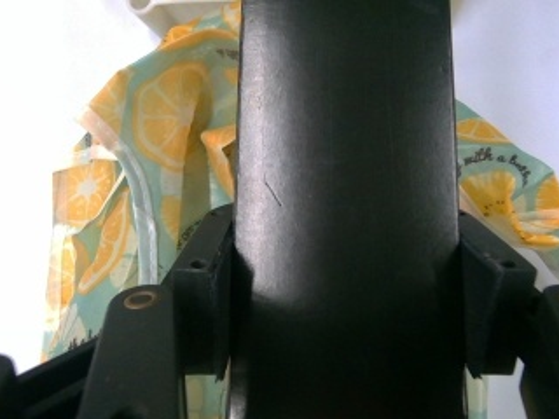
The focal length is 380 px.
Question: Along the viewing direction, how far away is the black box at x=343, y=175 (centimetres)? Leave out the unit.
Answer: 7.8

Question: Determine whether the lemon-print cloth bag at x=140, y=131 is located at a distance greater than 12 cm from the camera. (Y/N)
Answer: Y

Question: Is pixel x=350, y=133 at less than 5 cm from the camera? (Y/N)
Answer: N

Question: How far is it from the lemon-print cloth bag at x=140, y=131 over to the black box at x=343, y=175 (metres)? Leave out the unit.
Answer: 0.106

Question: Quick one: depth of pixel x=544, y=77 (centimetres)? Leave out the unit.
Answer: 19.8

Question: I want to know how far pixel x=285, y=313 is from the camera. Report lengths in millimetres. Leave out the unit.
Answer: 76

